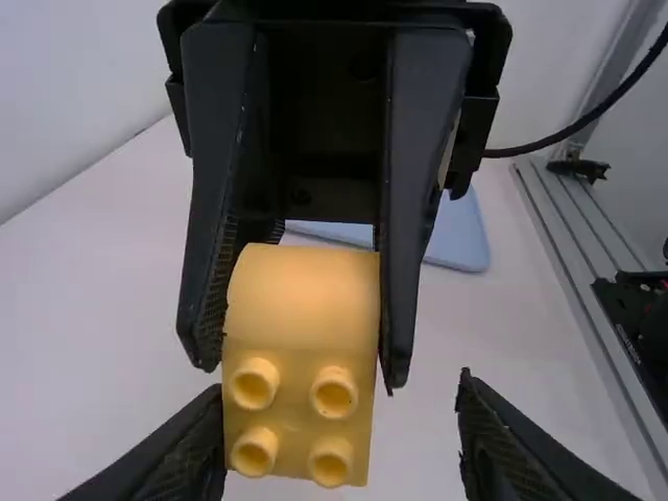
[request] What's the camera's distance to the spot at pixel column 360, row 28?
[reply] About 10.2 cm from the camera.
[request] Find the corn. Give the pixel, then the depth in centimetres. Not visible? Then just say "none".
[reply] none
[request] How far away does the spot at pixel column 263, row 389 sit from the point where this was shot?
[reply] Its depth is about 7.8 cm.
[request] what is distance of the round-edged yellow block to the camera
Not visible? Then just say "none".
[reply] Somewhere near 7.8 cm.
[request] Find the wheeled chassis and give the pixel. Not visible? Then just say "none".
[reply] none
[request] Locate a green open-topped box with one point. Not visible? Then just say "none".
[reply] none
